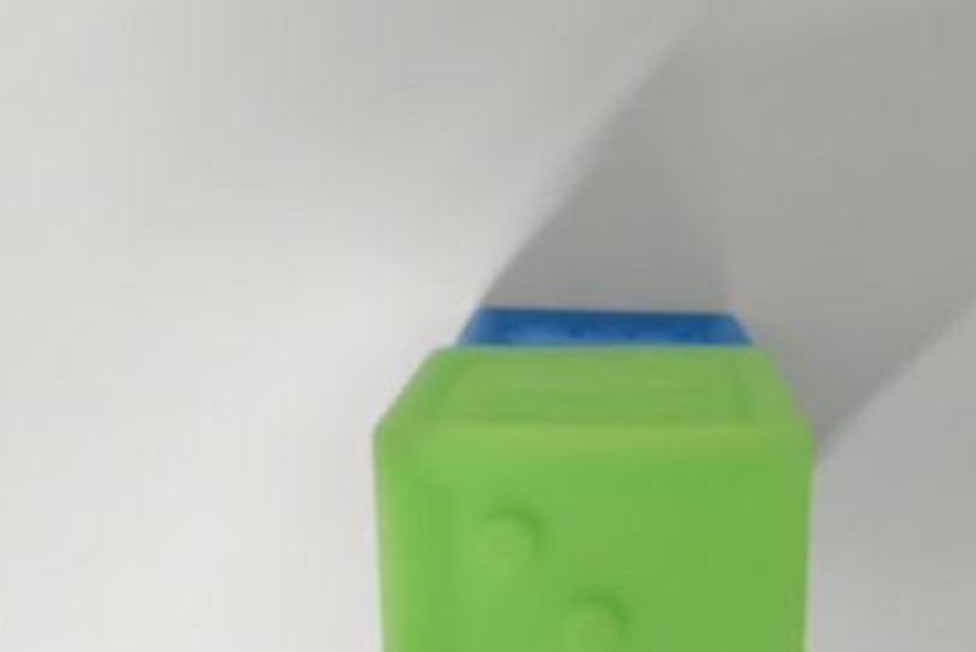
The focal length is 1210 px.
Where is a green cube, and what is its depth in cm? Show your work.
Pixel: (592, 509)
Edge pixels: (383, 580), (802, 580)
Apparent size = 802 - 383 = 419 px
True size ≈ 5.3 cm
Depth = focal length · true size / apparent size = 1210 · 5.3 / 419 = 15.3 cm
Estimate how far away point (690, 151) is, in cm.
23.8
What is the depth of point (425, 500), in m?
0.149
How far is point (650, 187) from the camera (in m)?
0.240
